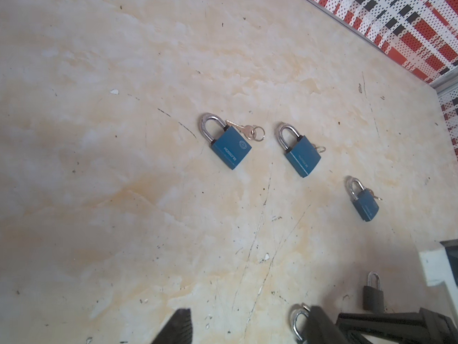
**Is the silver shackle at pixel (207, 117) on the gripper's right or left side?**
left

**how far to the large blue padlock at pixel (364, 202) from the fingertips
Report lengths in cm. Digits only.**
32.0

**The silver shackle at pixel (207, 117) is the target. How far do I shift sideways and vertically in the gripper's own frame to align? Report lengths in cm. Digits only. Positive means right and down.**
(-4.4, -3.2)

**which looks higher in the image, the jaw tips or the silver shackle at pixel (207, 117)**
the silver shackle at pixel (207, 117)

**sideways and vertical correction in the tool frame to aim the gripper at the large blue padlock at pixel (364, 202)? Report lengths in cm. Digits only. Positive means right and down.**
(17.9, 9.4)

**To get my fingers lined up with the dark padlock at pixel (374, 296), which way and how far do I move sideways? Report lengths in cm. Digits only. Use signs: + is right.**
17.0

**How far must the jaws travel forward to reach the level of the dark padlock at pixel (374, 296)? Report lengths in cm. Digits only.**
15.9

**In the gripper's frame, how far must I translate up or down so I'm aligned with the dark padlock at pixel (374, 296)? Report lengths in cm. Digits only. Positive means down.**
17.7

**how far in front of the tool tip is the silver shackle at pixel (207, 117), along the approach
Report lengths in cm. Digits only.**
21.3

